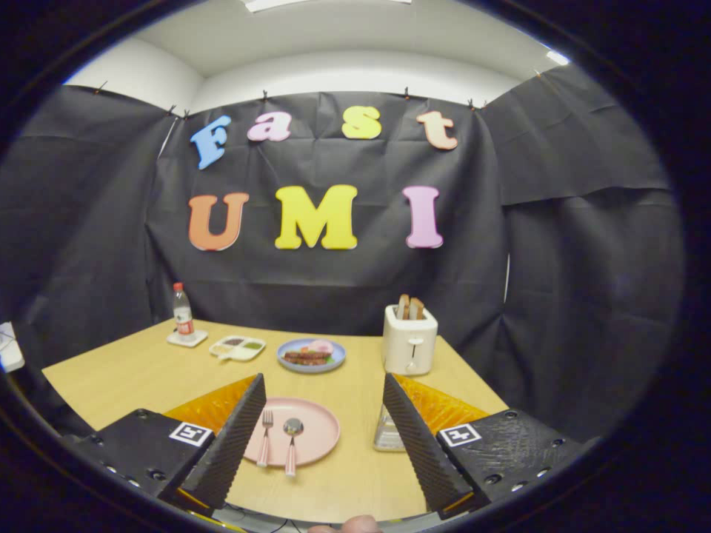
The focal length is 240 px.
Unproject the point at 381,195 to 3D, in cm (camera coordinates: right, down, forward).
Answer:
(11.5, -34.5, 96.5)

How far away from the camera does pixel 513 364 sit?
0.801 m

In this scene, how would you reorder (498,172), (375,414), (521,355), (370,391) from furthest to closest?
1. (498,172)
2. (521,355)
3. (370,391)
4. (375,414)

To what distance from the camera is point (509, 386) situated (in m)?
0.772

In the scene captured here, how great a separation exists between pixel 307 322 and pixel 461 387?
67.3 centimetres

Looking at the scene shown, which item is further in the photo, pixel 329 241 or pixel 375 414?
pixel 329 241

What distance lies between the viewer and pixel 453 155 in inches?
37.24

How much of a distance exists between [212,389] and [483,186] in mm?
1316

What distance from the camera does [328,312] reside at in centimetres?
95.9

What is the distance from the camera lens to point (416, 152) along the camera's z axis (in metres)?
0.959

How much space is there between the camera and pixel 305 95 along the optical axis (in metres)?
0.941

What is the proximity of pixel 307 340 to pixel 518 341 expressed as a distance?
888mm

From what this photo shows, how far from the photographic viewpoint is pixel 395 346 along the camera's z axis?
56.1cm

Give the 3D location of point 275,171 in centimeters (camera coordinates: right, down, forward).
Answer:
(-34.3, -49.0, 94.1)

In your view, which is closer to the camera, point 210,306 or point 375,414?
point 375,414

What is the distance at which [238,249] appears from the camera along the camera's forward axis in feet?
3.066

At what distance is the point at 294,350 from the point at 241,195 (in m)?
0.777

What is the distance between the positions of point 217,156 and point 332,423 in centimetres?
128.8

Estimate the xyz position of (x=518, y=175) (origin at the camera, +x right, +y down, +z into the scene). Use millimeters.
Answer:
(741, -464, 797)

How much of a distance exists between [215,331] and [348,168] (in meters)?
0.934

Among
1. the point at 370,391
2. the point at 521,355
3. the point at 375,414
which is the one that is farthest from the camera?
the point at 521,355

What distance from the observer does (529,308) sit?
30.93 inches

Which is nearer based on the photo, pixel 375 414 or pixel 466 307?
pixel 375 414
